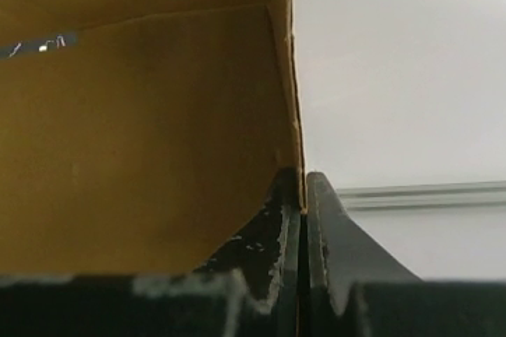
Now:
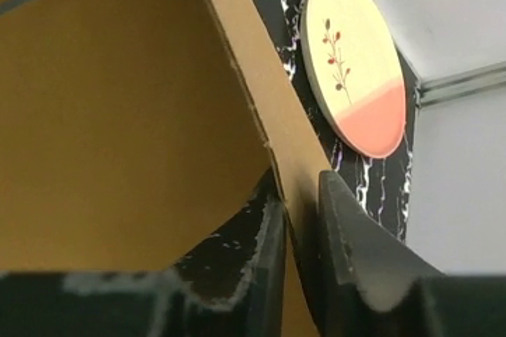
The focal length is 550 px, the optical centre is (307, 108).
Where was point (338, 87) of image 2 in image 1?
hidden
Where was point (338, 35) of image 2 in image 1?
hidden
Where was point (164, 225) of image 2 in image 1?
out of view
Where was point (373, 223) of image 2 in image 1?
on the gripper
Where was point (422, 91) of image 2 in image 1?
hidden
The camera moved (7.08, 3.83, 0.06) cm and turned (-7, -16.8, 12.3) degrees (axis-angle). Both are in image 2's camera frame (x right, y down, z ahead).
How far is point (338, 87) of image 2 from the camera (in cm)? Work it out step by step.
Same point in image 1: hidden, so can't triangulate
Depth ≈ 56.2 cm
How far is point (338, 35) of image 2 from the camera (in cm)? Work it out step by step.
Same point in image 1: hidden, so can't triangulate
Depth ≈ 58.7 cm
